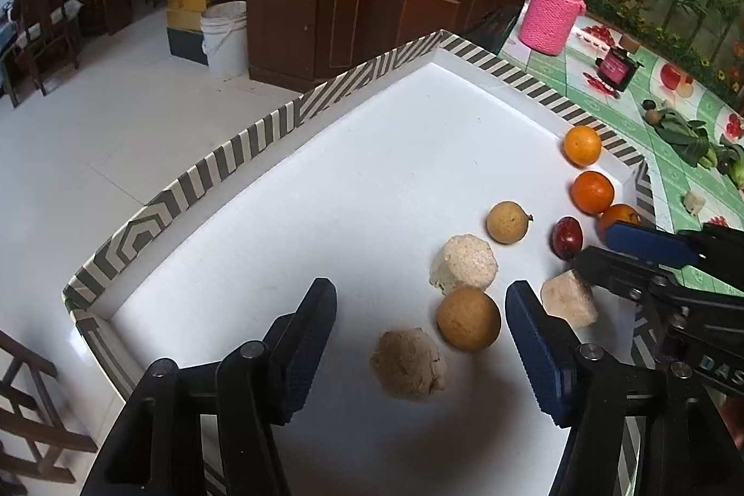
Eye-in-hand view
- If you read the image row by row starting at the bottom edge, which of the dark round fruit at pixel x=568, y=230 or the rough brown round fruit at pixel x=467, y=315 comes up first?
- The rough brown round fruit.
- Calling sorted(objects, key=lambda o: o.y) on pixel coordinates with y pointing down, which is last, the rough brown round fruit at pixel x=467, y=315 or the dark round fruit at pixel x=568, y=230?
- The rough brown round fruit.
